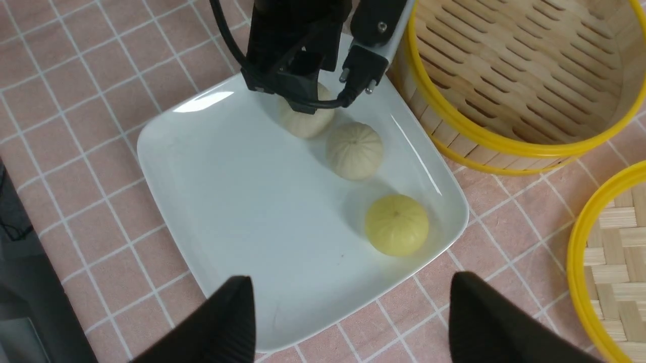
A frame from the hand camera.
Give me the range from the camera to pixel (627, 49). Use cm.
Approximately 43.4 centimetres
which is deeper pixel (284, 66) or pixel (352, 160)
Pixel (352, 160)
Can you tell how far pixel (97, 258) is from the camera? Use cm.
Approximately 40.3 centimetres
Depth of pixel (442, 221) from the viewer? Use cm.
Approximately 41.1 centimetres
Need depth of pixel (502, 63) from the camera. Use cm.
Approximately 44.3 centimetres
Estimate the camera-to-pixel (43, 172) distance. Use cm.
Approximately 42.1 centimetres
